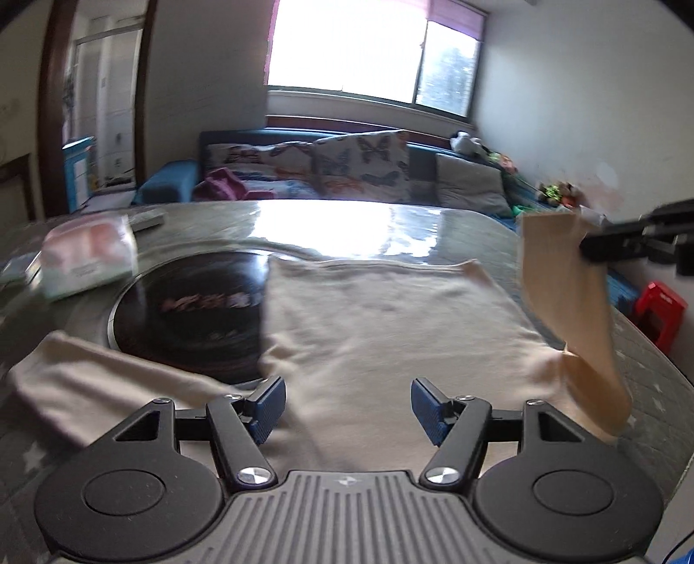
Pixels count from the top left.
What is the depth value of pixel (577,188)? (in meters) 1.799 m
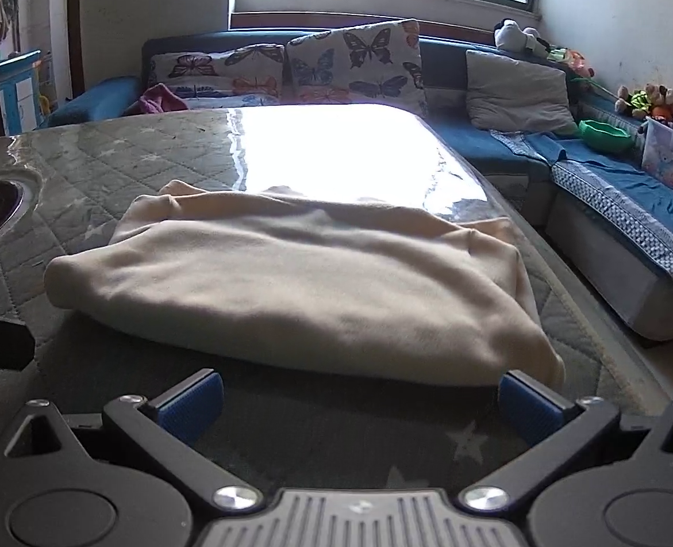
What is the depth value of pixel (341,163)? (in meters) 0.435 m
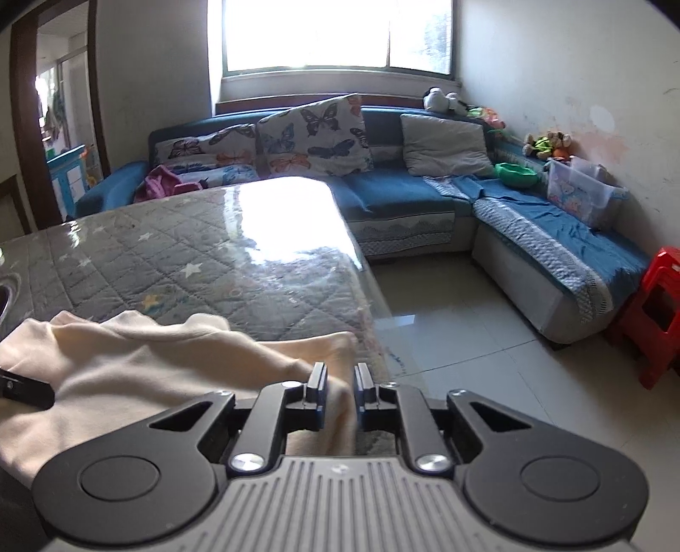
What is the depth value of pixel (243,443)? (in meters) 0.063 m
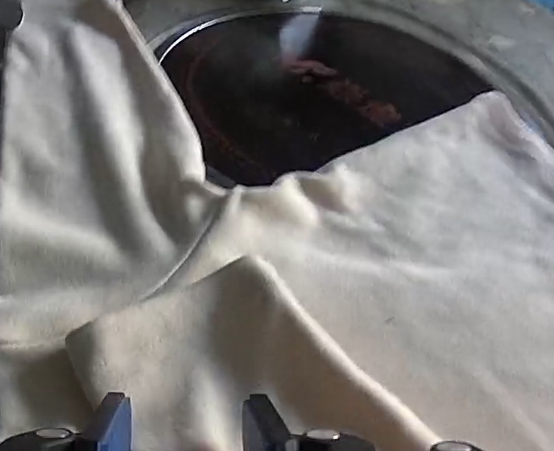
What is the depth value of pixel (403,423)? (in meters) 0.173 m
